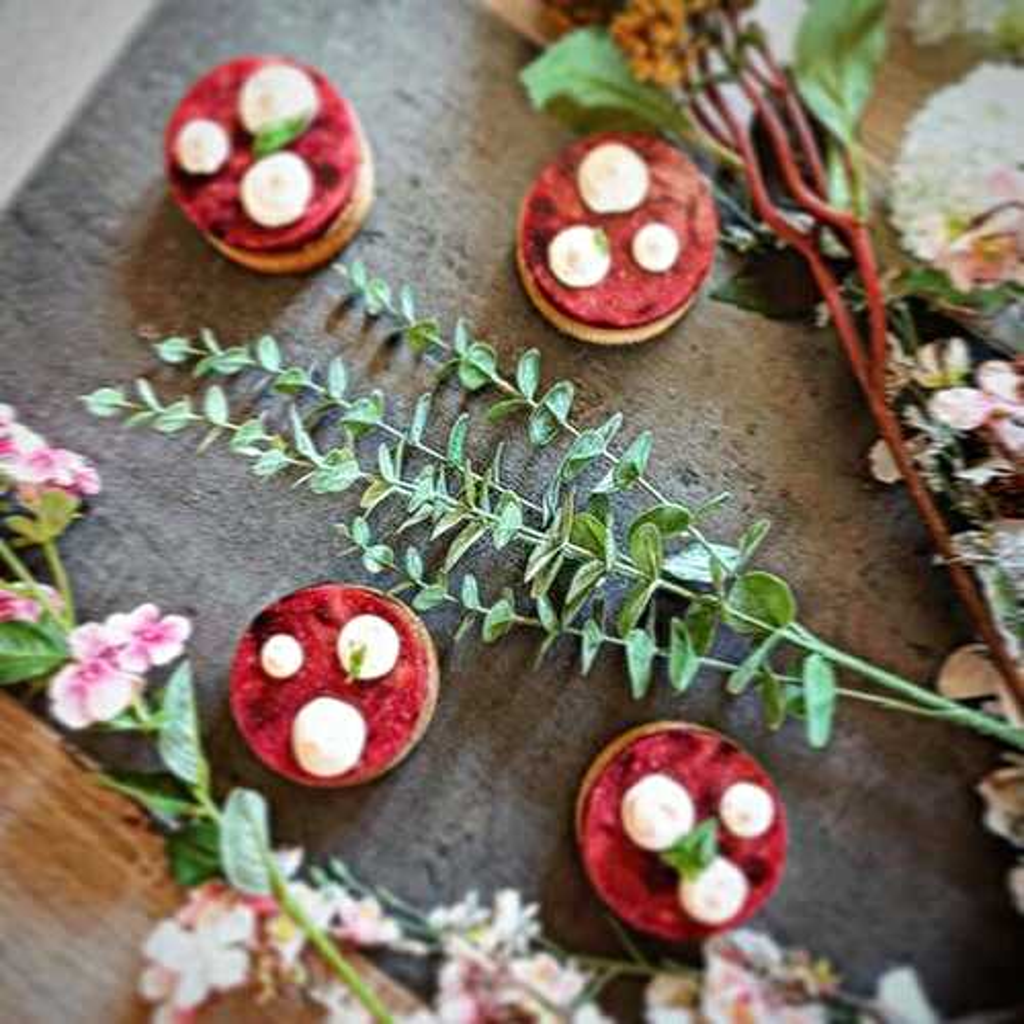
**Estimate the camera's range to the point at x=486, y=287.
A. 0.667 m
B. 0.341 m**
A. 0.667 m

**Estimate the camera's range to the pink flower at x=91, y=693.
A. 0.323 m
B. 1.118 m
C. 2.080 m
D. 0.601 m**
D. 0.601 m

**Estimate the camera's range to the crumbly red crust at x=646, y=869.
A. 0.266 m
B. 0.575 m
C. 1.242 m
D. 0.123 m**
B. 0.575 m

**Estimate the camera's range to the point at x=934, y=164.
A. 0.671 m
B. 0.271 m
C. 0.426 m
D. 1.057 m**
A. 0.671 m

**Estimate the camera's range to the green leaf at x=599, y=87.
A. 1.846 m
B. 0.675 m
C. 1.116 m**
B. 0.675 m

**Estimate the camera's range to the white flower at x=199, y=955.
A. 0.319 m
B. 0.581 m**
B. 0.581 m

